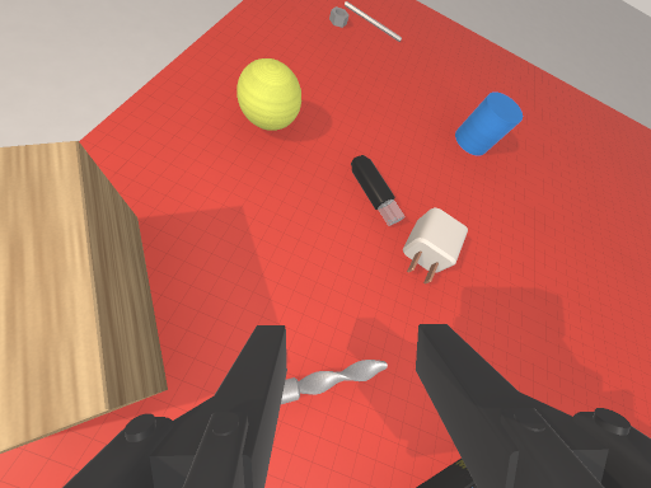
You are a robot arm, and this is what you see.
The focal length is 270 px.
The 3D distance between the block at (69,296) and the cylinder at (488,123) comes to 277 millimeters.
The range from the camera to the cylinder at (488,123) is 223 millimeters.
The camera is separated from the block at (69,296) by 80 millimeters.
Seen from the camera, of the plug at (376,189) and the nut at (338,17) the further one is the nut.
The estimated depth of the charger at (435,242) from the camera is 167 millimeters.
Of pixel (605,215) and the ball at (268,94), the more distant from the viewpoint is pixel (605,215).
